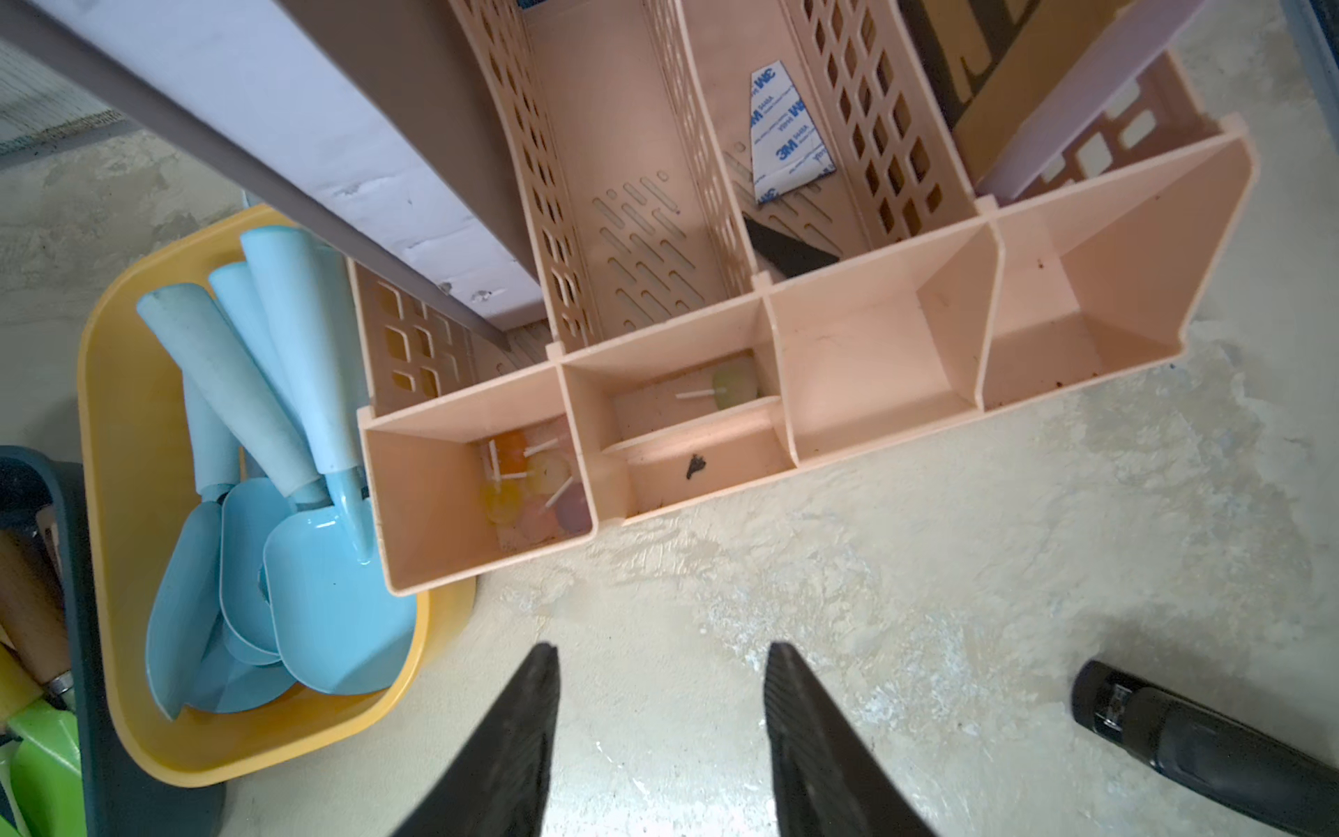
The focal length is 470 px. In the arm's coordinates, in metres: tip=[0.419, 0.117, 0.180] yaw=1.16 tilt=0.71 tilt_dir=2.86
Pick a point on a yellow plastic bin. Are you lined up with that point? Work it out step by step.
Yellow plastic bin: at (192, 751)
Going straight down, the gripper lands at: (696, 592)
Gap right in the image ≈ -0.231 m
Gap up in the image ≈ -0.065 m
Image right, in the arm's axes = (cos(yaw), sin(yaw)) = (cos(1.16), sin(1.16)) = (0.399, 0.917)
Image up, in the arm's axes = (-sin(yaw), cos(yaw)) = (-0.917, 0.399)
Move = gap right × image right + gap up × image up = -0.231 × (0.399, 0.917) + (-0.065) × (-0.917, 0.399) = (-0.033, -0.238) m
New position = tip + move = (0.419, 0.117) + (-0.033, -0.238) = (0.386, -0.121) m
Distance to move = √((-0.033)² + (-0.238)²) = 0.240 m
Lined up (within 0.02 m)? 0.240 ≥ 0.02, so no
